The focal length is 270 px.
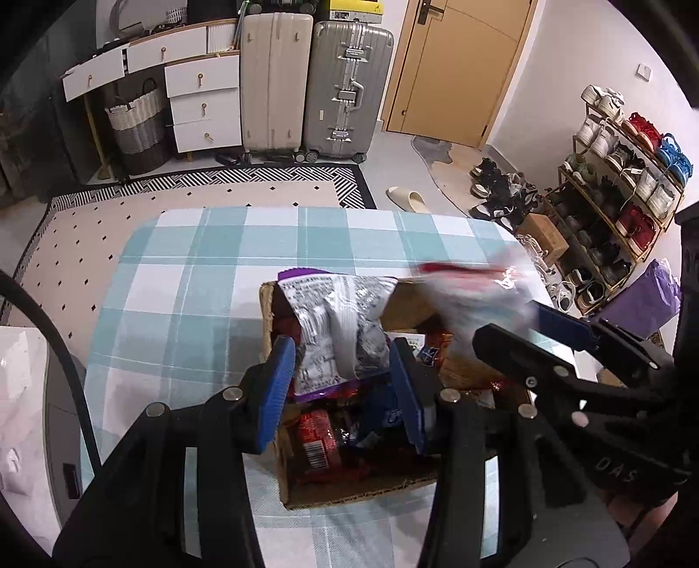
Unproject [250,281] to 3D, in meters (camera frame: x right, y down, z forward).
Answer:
(-0.123, 0.008, 0.340)

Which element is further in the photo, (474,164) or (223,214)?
(474,164)

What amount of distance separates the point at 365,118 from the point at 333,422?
1.38 m

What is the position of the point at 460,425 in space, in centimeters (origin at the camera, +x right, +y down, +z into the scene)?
(3.3, 4.2, 6.2)

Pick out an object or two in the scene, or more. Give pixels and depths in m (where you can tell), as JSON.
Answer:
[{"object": "teal-checked table", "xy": [196, 284], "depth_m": 0.323}, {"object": "purple bag", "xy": [642, 297]}, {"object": "shoe rack", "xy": [620, 166]}, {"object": "red packet", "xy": [315, 441], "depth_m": 0.203}, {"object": "white noodle bag", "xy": [472, 297], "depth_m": 0.136}, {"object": "cardboard box", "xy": [349, 493]}]

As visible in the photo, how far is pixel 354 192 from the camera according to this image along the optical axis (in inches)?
54.84

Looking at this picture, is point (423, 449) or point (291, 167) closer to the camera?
point (423, 449)

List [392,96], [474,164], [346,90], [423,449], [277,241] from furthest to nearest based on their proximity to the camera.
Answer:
1. [474,164]
2. [392,96]
3. [346,90]
4. [277,241]
5. [423,449]

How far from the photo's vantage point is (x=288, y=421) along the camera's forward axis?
212 mm

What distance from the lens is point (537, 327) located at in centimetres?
13.7

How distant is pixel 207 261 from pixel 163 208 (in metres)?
1.11

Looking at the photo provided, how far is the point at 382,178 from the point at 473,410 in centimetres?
161.6

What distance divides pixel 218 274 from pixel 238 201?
1.00 meters

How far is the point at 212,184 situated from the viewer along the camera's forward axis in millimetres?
1261

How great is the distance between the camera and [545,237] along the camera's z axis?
3.808 feet

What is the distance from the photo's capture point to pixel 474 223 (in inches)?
20.62

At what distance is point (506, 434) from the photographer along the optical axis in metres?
0.06

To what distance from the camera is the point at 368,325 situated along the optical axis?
21.2 centimetres
